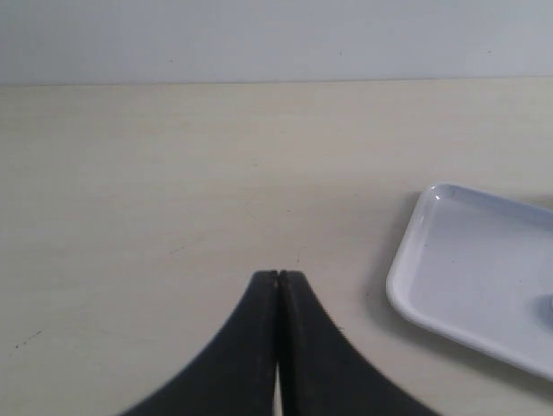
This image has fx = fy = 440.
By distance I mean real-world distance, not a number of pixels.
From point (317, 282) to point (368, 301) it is 3.9 centimeters.
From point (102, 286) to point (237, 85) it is 38.2 centimeters.
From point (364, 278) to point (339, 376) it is 27.4 centimeters.
